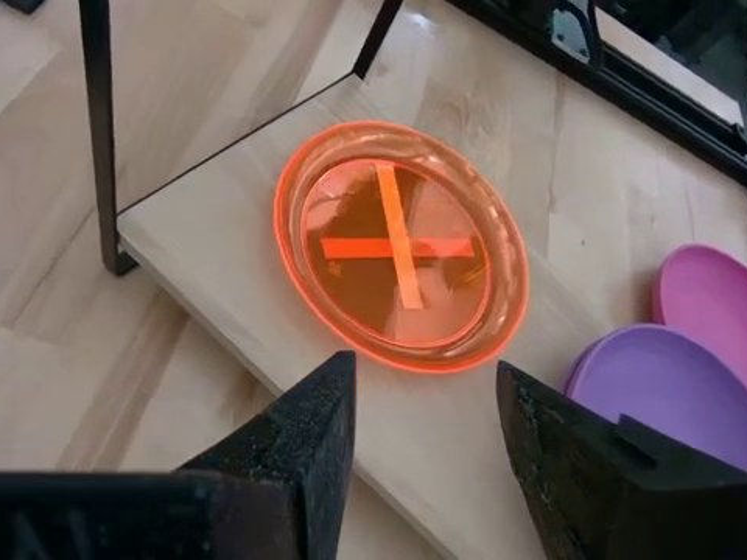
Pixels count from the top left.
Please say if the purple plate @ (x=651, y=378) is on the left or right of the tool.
right

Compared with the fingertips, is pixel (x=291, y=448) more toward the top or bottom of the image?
bottom

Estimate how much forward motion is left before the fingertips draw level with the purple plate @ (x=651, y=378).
17.6 centimetres

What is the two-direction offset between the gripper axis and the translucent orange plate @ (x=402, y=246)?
right: 0.7 centimetres, down: 2.8 centimetres

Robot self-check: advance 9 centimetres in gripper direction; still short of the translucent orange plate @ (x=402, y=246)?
yes

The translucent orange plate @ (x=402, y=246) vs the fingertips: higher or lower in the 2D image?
higher

